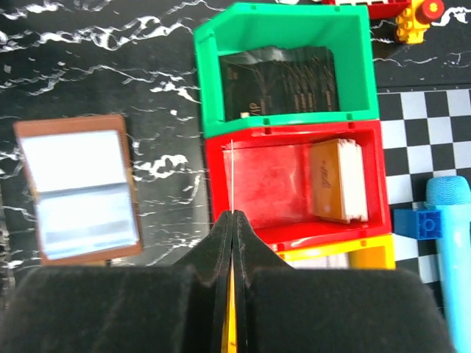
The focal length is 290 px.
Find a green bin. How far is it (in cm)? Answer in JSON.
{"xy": [247, 26], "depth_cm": 29.7}
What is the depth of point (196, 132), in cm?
34.4
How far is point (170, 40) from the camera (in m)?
0.341
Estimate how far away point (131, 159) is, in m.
0.330
